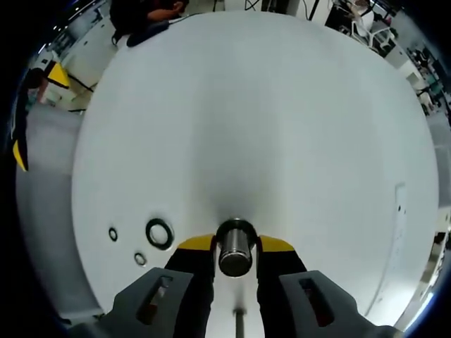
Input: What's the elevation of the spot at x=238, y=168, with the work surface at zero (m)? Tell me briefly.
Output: It's 0.000m up.
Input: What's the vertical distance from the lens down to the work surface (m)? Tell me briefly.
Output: The camera is at 0.144m.
